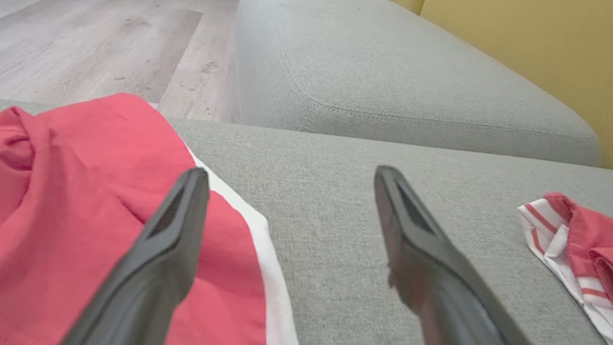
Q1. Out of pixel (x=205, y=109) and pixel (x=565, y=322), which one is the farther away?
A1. pixel (x=205, y=109)

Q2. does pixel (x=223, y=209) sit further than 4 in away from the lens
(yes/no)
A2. yes

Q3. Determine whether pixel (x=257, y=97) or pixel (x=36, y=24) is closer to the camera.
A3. pixel (x=257, y=97)

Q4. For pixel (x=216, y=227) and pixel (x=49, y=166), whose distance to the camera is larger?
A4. pixel (x=216, y=227)

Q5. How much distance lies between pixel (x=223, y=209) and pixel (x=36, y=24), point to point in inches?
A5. 70.4 in

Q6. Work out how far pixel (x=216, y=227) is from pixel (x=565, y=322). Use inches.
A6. 7.7 in

